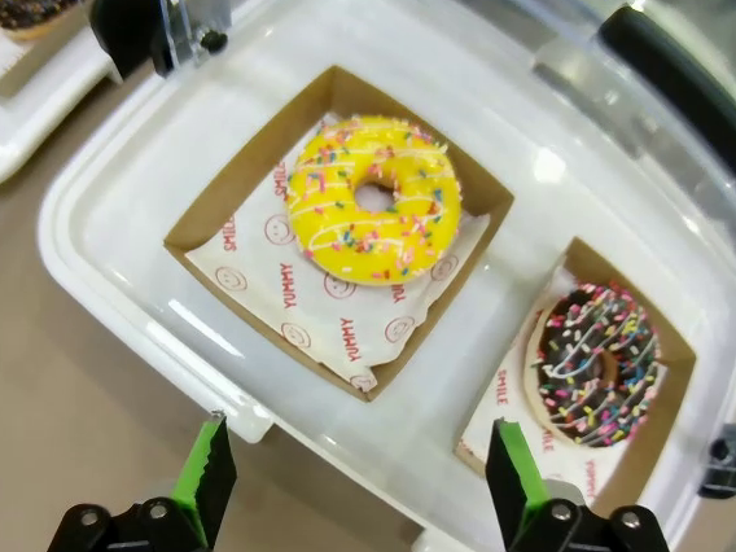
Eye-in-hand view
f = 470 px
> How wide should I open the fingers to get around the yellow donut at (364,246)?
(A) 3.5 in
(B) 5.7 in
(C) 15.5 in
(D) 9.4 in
A
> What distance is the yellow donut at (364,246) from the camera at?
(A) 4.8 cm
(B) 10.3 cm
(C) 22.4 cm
C
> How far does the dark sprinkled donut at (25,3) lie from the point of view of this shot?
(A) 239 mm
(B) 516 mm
A
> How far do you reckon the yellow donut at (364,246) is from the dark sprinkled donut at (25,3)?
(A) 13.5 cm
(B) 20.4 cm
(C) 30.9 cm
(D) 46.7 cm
C
